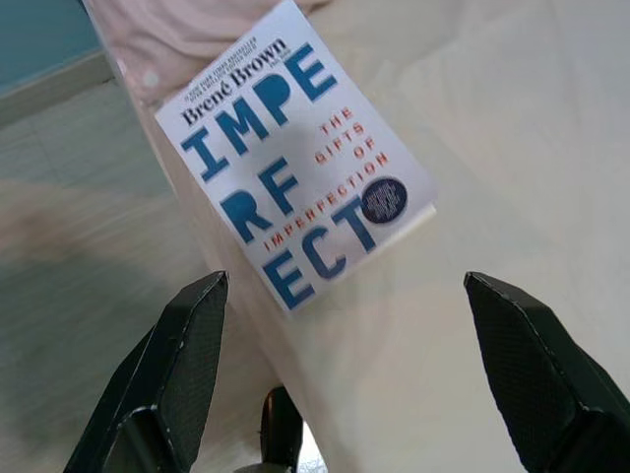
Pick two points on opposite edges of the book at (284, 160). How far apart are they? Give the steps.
Real size ≈ 12.8 cm
Opposite edges: (217, 210), (367, 100)
Size in pixels = sqrt((367 - 217)^2 + (210 - 100)^2) = 186 px
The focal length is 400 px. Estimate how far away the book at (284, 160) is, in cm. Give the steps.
Distance from the camera = focal length * real size / size in pixels = 400 * 12.8 / 186 = 27.5 cm
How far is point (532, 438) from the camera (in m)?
0.078
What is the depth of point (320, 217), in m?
0.257
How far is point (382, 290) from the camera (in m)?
0.242
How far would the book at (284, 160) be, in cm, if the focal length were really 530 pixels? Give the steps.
Distance from the camera = focal length * real size / size in pixels = 530 * 12.8 / 186 = 36.5 cm
